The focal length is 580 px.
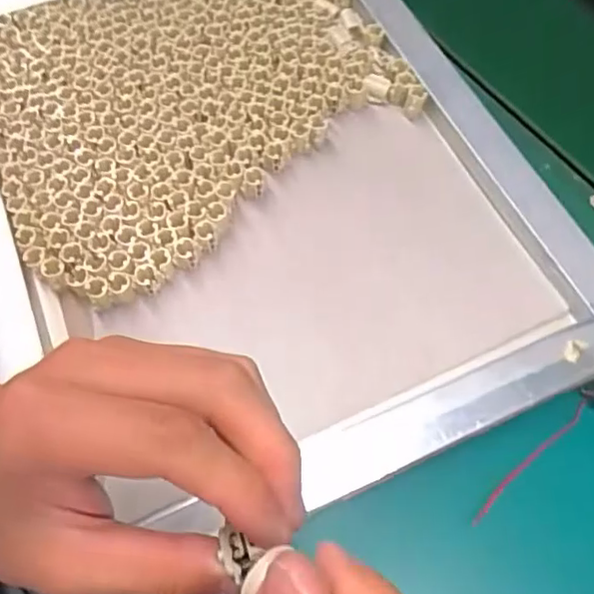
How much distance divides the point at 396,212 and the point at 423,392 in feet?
0.468

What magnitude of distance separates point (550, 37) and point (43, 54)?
1.435 ft

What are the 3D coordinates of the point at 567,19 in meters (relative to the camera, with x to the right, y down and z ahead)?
(0.238, -0.245, 0.509)

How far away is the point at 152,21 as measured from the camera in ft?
1.487

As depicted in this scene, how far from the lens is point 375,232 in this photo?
0.420m

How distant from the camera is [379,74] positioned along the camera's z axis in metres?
0.438

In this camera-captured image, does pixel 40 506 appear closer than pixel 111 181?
Yes

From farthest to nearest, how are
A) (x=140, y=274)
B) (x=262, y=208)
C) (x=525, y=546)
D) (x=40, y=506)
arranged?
(x=262, y=208), (x=140, y=274), (x=525, y=546), (x=40, y=506)

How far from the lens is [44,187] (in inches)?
15.24

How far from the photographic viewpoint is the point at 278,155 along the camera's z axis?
401 mm

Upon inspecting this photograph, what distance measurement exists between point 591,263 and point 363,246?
5.71 inches

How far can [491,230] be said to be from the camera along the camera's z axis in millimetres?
401

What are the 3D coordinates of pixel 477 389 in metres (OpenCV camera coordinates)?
(0.101, 0.052, 0.333)

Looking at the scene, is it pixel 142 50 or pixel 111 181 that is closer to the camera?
pixel 111 181

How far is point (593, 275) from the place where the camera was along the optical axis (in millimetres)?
360

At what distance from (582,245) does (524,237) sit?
36mm

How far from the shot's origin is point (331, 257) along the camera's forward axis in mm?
415

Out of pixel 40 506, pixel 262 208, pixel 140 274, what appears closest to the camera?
pixel 40 506

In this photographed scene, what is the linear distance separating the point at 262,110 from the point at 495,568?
32.2cm

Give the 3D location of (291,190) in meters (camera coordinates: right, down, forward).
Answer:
(-0.004, -0.077, 0.414)

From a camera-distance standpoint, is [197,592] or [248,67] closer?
[197,592]

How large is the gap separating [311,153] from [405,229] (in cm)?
8.7

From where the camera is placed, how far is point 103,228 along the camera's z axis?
372 millimetres
